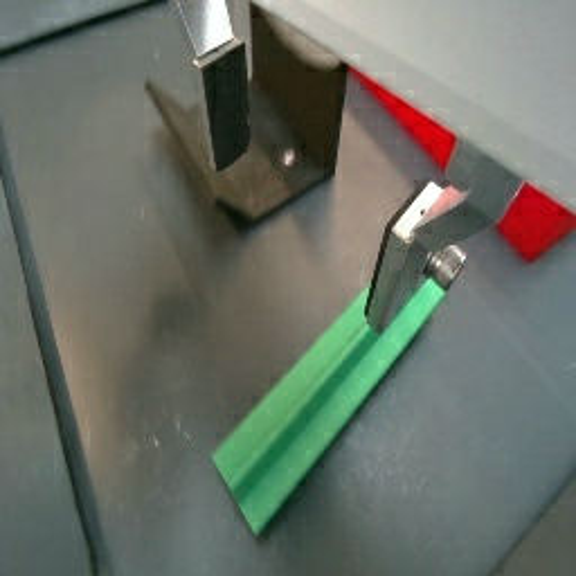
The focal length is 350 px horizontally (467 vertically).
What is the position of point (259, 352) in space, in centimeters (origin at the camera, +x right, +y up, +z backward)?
(-1.3, -3.0, -21.7)

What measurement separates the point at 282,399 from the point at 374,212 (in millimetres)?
142

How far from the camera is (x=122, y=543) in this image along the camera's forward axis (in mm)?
172

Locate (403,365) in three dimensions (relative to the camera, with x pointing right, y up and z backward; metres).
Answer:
(0.075, -0.036, -0.214)

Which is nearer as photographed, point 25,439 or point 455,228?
point 455,228

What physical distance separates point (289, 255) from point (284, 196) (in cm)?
3.8

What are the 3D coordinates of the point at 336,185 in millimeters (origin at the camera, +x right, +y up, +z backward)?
(44, 61, -280)

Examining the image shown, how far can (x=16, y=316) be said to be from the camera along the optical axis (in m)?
0.209

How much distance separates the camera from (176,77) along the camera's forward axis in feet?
1.129

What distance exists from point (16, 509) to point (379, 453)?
6.91 inches

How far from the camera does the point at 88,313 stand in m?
0.228

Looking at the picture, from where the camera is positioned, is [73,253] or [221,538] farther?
[73,253]

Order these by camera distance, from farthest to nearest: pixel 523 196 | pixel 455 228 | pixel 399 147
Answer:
pixel 399 147 > pixel 523 196 > pixel 455 228

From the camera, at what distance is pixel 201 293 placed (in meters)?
0.235

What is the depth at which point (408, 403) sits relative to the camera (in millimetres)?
203

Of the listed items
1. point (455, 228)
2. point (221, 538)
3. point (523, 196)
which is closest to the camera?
point (455, 228)

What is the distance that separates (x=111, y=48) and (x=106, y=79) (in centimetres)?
4.5

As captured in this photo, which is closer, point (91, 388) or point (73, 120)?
point (91, 388)

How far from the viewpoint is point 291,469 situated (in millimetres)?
166

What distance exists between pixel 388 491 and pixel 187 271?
0.162m

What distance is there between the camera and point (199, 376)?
0.210 m

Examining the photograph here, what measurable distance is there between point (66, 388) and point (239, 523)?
11.9 cm

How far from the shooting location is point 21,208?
0.268 metres
